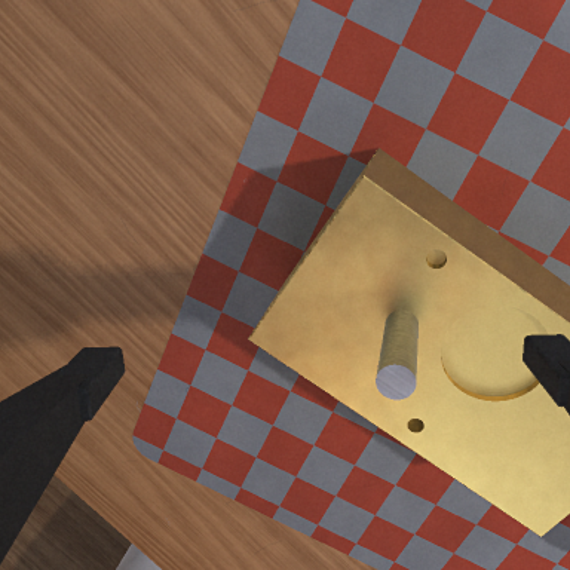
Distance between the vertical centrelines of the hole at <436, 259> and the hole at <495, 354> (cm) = 4.1
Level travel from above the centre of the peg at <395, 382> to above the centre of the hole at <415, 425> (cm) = 4.2
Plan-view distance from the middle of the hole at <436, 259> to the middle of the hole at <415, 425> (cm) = 6.6
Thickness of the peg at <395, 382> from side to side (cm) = 1.2
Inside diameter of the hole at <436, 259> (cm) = 0.7
